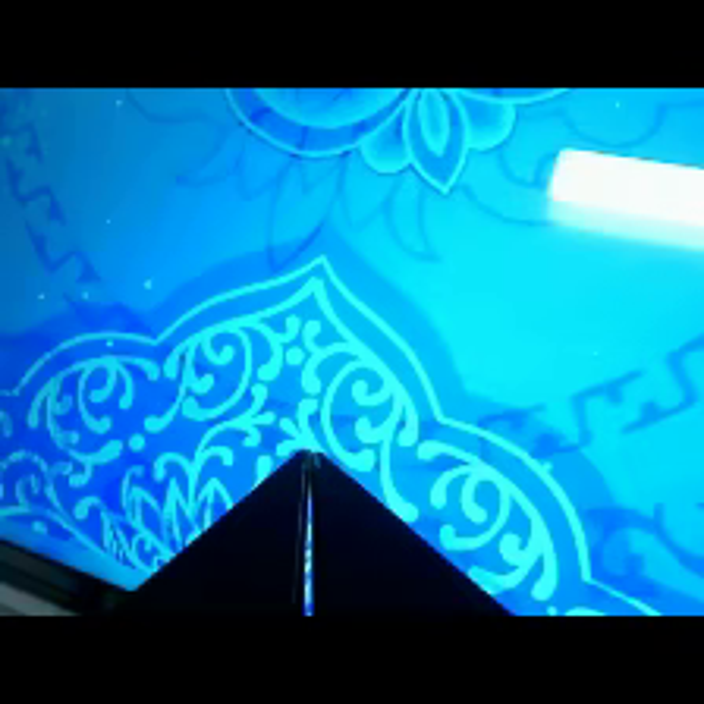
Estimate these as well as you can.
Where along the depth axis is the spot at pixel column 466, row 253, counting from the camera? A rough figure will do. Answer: Approximately 19 in.
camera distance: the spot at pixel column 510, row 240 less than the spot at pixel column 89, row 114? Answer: yep
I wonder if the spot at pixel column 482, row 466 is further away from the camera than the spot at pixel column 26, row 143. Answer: nope
